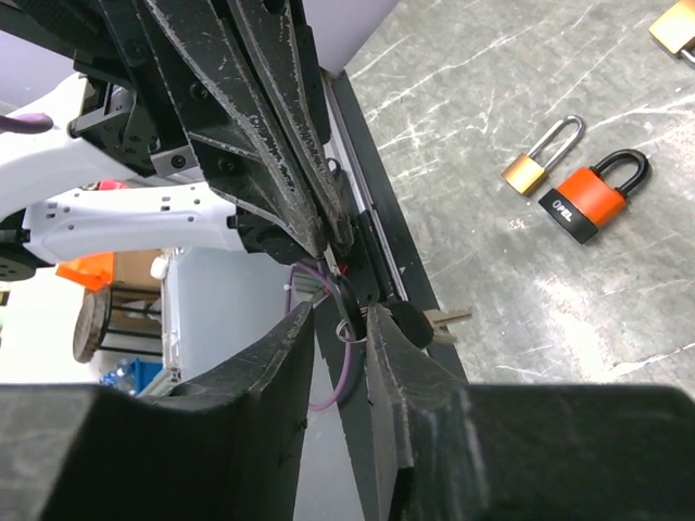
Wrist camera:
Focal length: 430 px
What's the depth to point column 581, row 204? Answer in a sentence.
By my estimate, point column 581, row 204 is 30.9 cm from the camera.

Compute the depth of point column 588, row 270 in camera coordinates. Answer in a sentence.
The range from the camera to point column 588, row 270 is 31.7 cm.

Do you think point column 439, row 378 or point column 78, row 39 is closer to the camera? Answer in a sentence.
For point column 439, row 378 versus point column 78, row 39, closer to the camera is point column 439, row 378.

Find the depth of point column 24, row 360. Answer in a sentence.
Point column 24, row 360 sits 198.3 cm from the camera.

